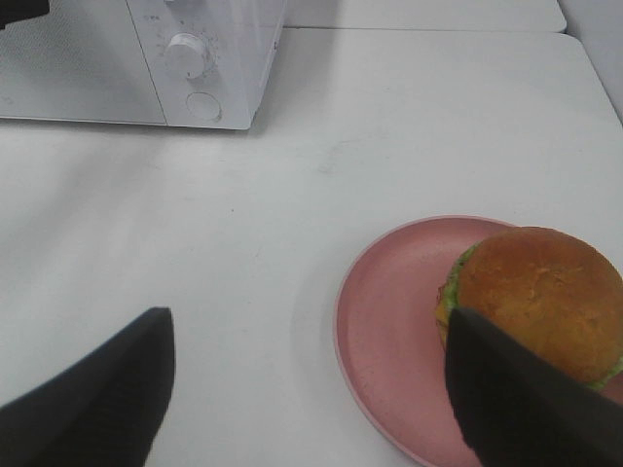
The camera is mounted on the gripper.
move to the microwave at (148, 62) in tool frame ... left: 15 centimetres / up: 4 centimetres / forward: 40 centimetres
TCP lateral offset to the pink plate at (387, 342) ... right: 6 centimetres
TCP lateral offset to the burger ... right: 13 centimetres
